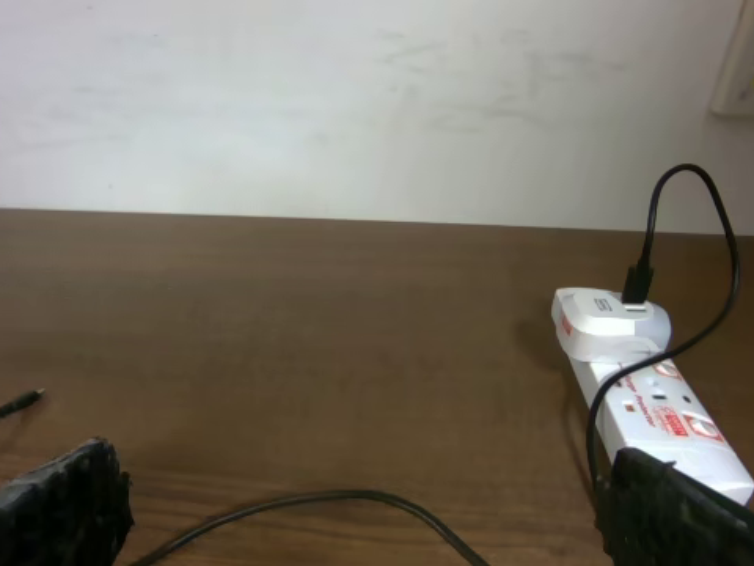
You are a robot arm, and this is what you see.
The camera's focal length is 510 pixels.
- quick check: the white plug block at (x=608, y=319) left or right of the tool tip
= right
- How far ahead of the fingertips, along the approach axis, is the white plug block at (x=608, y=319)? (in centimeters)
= 23.1
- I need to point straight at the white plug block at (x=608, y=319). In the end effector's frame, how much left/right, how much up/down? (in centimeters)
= right by 16.1, then down by 9.5
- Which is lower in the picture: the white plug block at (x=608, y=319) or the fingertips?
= the fingertips
